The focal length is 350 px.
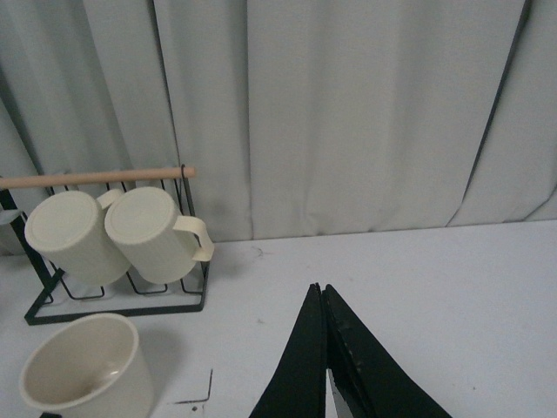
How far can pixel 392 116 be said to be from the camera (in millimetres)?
456

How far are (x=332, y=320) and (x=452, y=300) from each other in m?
0.450

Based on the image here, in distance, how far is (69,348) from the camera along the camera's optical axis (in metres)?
0.329

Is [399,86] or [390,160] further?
[390,160]

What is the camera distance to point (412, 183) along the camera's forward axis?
0.525m

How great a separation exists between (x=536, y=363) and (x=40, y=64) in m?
0.642

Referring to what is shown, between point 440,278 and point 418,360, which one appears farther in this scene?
point 440,278

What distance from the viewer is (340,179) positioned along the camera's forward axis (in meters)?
0.512

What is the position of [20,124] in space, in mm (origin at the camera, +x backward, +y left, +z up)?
(-449, 338, 117)

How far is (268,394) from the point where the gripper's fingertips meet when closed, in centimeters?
4.1

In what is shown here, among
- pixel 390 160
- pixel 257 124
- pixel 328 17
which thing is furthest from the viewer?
pixel 390 160

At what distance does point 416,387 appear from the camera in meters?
0.063

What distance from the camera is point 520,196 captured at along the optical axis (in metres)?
0.557

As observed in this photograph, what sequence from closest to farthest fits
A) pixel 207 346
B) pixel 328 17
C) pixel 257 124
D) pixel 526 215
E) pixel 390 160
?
pixel 328 17 → pixel 207 346 → pixel 257 124 → pixel 390 160 → pixel 526 215

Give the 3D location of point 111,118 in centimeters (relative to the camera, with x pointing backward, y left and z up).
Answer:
(-44.0, 21.4, 12.0)

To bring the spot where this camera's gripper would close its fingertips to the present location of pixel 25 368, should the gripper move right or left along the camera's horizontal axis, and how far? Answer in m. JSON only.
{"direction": "left", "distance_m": 0.219}

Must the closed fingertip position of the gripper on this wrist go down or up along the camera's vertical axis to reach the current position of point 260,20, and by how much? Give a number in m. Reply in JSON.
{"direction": "up", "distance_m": 0.231}

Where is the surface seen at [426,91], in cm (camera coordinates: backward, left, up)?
(-43.7, -18.7, 15.4)

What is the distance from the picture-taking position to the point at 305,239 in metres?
0.591

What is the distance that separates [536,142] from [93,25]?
0.583 meters

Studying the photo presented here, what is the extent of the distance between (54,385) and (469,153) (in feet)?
1.838

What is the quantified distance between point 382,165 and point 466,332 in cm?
24.3

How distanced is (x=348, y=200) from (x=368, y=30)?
0.240 m

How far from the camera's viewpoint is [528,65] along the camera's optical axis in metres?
0.418

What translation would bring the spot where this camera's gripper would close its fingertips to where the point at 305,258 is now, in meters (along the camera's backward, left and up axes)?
(-0.447, -0.033, -0.049)

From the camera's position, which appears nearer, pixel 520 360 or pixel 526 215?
pixel 520 360

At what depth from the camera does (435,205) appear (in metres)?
0.556
